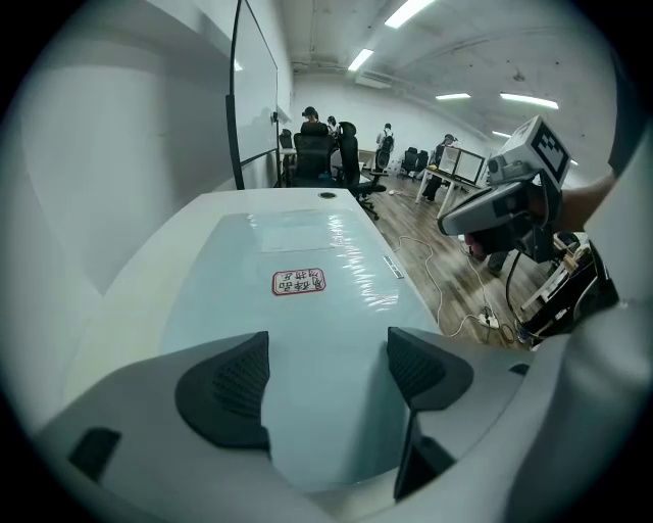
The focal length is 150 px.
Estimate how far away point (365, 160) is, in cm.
367.4
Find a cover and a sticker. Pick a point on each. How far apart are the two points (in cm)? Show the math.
Cover: pixel (306, 245), depth ~ 28.0 cm
Sticker: pixel (300, 282), depth ~ 21.2 cm
Offset across the image ~ 5.7 cm
Depth offset = 28.0 - 21.2 = 6.8 cm
Straight-line distance = sqrt(offset across the image**2 + depth offset**2) = sqrt(5.7**2 + 6.8**2) = 8.9 cm
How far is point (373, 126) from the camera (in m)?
3.459
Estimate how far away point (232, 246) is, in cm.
26.5
